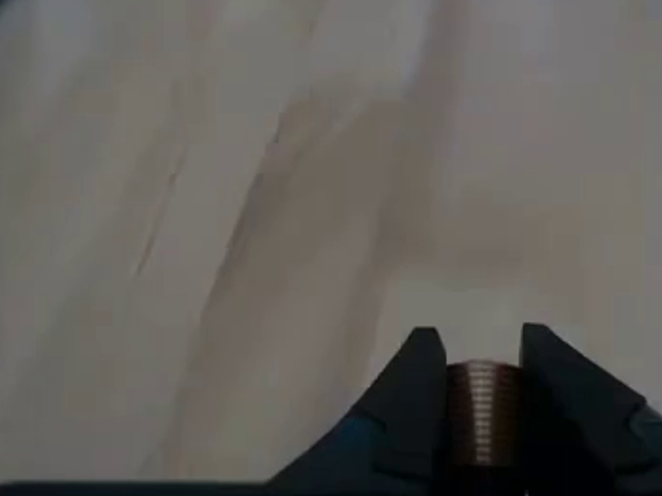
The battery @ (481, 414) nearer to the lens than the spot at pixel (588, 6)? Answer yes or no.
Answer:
yes
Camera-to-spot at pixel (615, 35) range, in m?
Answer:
0.230 meters
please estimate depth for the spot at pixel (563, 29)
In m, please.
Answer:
0.236 meters
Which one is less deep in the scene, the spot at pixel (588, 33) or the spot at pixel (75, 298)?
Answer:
the spot at pixel (75, 298)
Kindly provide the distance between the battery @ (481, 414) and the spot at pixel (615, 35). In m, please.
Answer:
0.200 meters
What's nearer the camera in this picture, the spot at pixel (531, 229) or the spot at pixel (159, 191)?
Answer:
the spot at pixel (531, 229)
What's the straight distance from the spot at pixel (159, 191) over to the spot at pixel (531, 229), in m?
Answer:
0.124 meters
